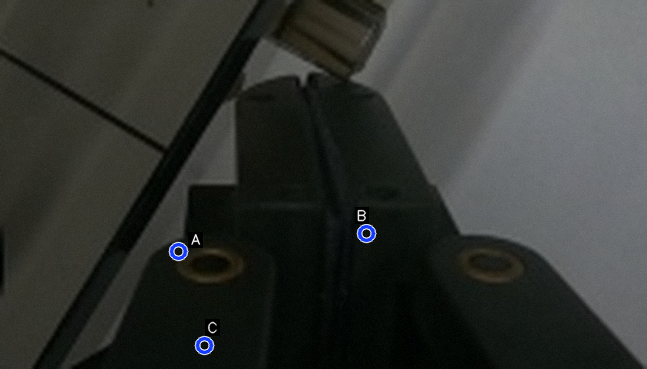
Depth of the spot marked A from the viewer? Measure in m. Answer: 0.079
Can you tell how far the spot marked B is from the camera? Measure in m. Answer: 0.083
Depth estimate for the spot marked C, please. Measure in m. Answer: 0.066
